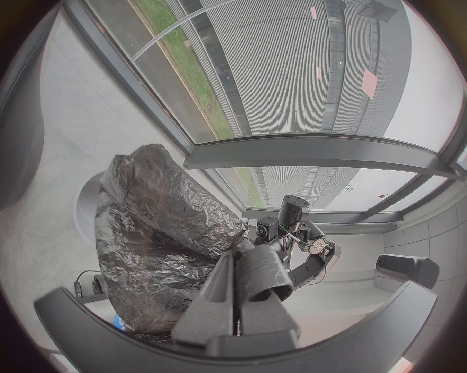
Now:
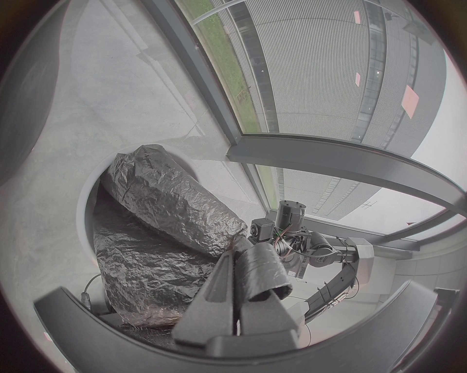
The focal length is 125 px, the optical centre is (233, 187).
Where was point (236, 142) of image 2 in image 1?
[190, 152]
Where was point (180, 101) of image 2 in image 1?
[134, 129]
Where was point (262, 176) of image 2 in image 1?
[227, 179]
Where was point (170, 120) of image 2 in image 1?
[128, 145]
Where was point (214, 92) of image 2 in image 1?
[161, 116]
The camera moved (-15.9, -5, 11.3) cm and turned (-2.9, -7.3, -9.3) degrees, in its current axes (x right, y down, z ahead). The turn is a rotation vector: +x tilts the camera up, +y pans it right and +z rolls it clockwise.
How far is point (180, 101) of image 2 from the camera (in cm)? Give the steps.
In image 1: (134, 129)
Lens distortion: too large to triangulate
Estimated depth ≈ 38.6 cm
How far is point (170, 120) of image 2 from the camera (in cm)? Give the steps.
In image 1: (128, 145)
Lens distortion: too large to triangulate
Estimated depth ≈ 37.8 cm
